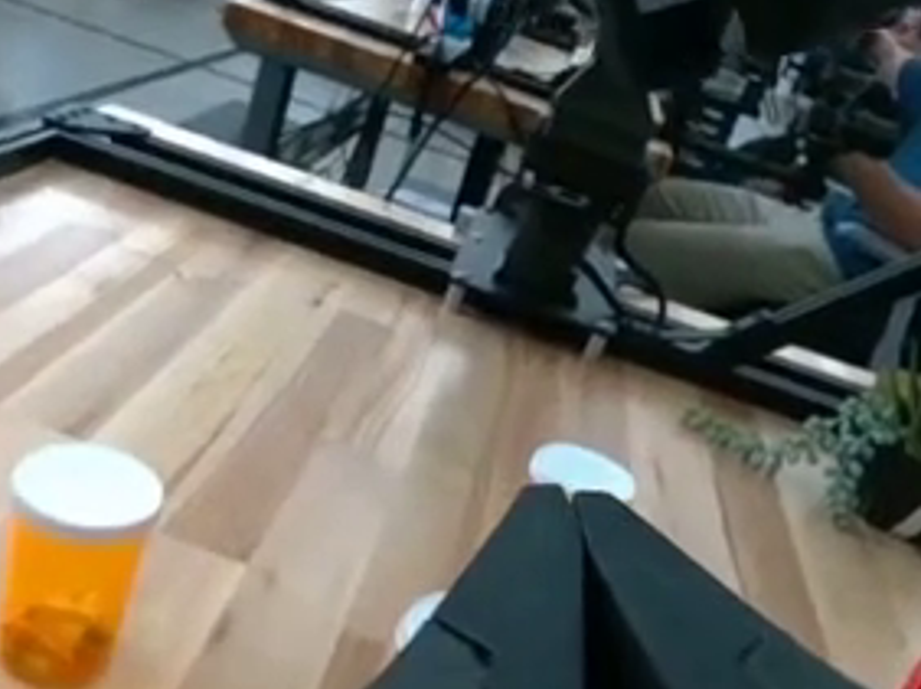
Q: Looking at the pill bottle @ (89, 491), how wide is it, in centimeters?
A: 4 cm
